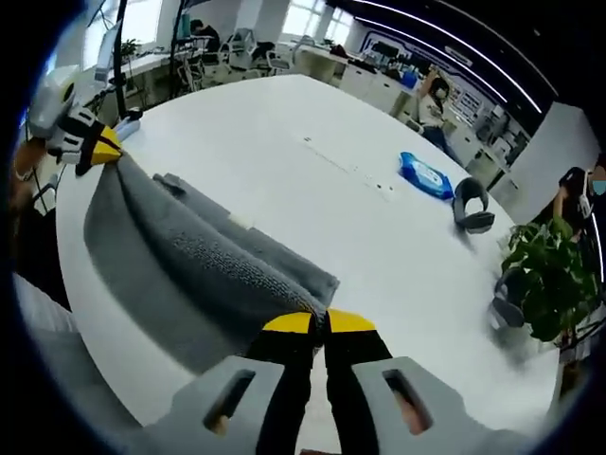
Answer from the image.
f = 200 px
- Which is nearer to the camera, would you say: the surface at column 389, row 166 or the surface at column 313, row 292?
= surface at column 313, row 292
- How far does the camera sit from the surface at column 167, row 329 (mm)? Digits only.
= 146
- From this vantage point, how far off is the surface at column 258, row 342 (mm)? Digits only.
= 71
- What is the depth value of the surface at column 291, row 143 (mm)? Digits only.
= 424
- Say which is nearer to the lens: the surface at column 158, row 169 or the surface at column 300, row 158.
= surface at column 158, row 169
